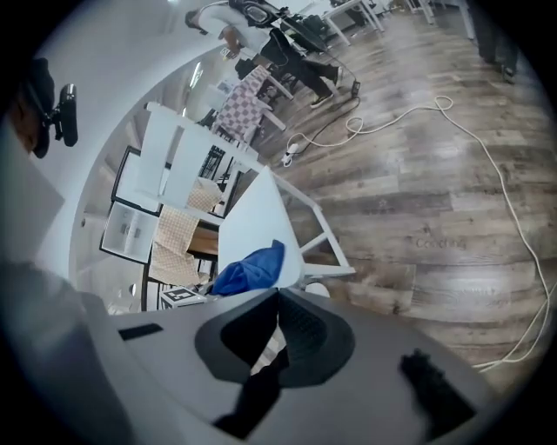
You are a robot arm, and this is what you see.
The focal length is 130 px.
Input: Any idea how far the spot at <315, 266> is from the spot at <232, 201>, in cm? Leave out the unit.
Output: 192.3
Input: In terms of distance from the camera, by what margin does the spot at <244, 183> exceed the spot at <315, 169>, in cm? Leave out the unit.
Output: 95.3
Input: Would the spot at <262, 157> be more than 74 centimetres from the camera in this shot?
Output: Yep
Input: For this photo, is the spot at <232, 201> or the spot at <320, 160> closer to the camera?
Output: spot at <320, 160>
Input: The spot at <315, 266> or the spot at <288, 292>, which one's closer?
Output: spot at <288, 292>
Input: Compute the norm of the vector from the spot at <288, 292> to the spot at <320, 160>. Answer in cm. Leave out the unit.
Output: 95.9
